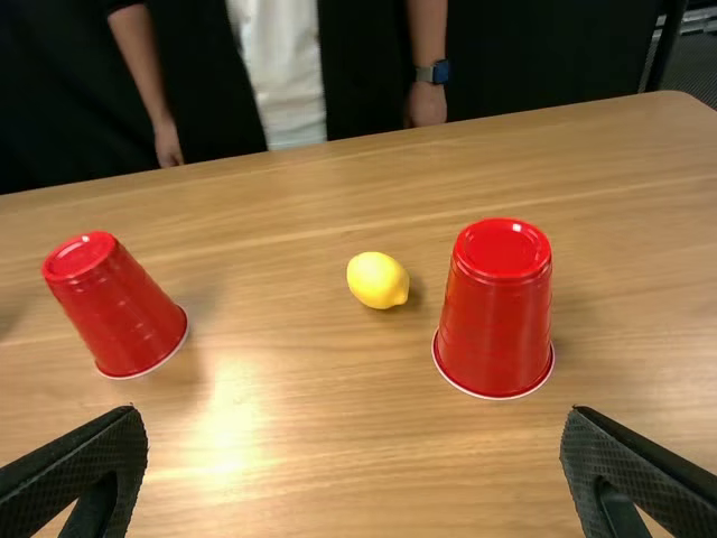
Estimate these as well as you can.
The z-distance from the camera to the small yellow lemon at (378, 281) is 38.7 cm.
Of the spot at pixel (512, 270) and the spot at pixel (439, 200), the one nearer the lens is the spot at pixel (512, 270).
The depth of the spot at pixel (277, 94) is 67.4 cm.
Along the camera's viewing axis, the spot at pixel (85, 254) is 36.5 cm out.
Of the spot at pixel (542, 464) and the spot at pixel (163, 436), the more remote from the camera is the spot at pixel (163, 436).
